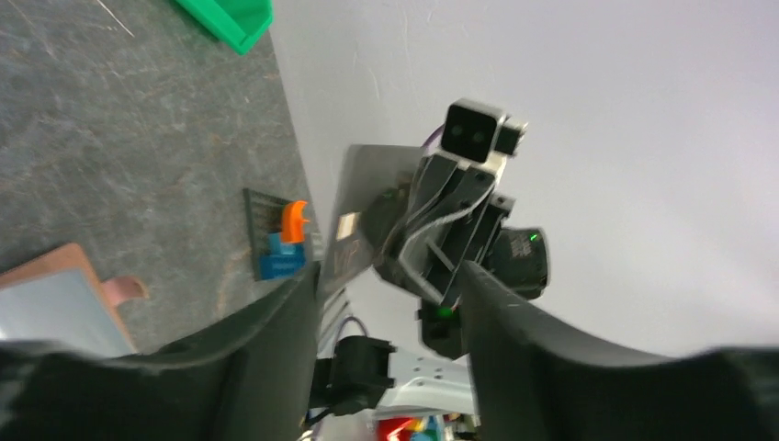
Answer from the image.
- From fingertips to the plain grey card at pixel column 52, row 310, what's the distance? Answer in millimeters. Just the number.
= 266
